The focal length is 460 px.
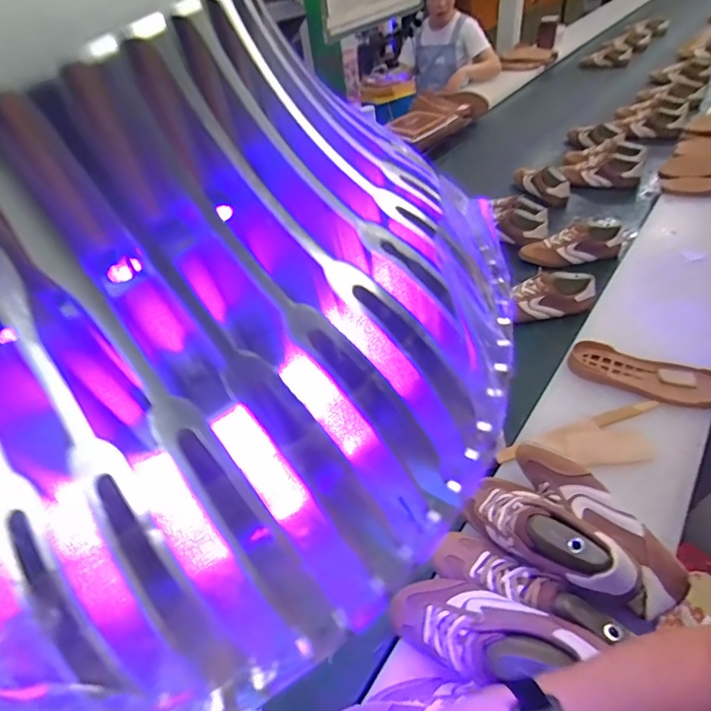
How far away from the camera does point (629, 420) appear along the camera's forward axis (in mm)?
755

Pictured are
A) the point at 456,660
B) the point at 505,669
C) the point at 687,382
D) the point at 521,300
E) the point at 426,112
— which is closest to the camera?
the point at 505,669

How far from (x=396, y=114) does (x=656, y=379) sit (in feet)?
7.41

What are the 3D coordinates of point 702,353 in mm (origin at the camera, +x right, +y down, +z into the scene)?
(889, -6, 1172)

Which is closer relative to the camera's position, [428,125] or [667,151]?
[667,151]

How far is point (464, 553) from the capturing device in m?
0.59

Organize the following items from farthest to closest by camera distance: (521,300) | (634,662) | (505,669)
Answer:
1. (521,300)
2. (505,669)
3. (634,662)

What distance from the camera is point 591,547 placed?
1.568 feet

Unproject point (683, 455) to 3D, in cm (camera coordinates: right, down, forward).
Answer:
(49.7, 15.1, 69.5)

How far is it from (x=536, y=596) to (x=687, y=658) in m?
0.18

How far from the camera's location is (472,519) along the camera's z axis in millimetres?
652

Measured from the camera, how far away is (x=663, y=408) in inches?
30.23

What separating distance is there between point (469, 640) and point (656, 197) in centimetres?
142.6

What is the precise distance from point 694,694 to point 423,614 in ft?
0.89

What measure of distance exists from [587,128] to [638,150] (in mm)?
358

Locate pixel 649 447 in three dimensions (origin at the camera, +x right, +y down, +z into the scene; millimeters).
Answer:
(461, 144, 716)

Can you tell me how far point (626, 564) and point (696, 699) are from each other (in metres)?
0.16

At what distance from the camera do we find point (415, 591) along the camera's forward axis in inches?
22.46

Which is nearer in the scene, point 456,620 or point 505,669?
point 505,669

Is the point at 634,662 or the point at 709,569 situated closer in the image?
the point at 634,662

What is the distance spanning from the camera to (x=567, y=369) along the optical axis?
857 mm

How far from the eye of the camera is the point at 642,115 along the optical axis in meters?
1.82

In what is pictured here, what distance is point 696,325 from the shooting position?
108.6 cm
